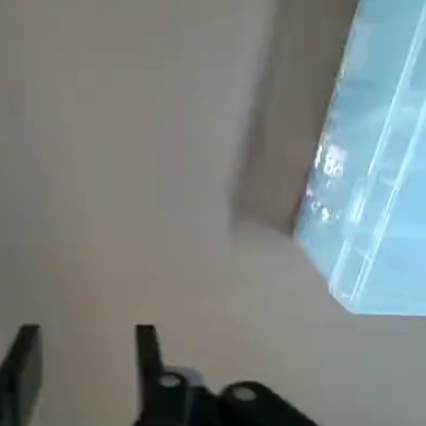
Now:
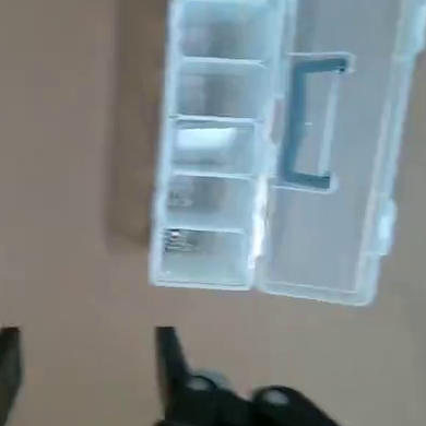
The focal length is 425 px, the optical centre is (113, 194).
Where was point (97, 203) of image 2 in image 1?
[238, 181]
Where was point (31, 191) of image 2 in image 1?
[156, 165]
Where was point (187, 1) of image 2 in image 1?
out of view
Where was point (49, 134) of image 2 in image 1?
[188, 92]
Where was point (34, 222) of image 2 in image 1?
[156, 202]
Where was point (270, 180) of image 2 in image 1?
out of view
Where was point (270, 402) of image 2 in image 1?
on the gripper
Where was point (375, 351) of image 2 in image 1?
out of view
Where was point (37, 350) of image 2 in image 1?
hidden
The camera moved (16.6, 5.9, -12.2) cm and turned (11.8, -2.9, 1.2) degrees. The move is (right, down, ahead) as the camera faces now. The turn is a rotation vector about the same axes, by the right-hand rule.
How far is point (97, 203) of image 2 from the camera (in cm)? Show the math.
Match in image 1: (238, 181)
Lens distortion: small
With the camera's turn undone = (238, 181) rotated by (-11.8, 2.9, -1.2) degrees = (264, 267)
Parallax in x = 264 - 97 = 167 px
Pixels from centre = 264 - 113 = 151 px
Depth = (focal length · move right - pixels from centre · move ahead) / parallax = (425 · 16.6 - 151 · (-12.2)) / 167 = (7055 - (-1842.2)) / 167 = 8897.2 / 167 = 53.3 cm
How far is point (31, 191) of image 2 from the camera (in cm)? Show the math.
Match in image 1: (156, 165)
Lens distortion: small
With the camera's turn undone = (156, 165) rotated by (-11.8, 2.9, -1.2) degrees = (179, 252)
Parallax in x = 179 - 31 = 148 px
Pixels from centre = 179 - 113 = 66 px
Depth = (focal length · move right - pixels from centre · move ahead) / parallax = (425 · 16.6 - 66 · (-12.2)) / 148 = (7055 - (-805.2)) / 148 = 7860.2 / 148 = 53.1 cm
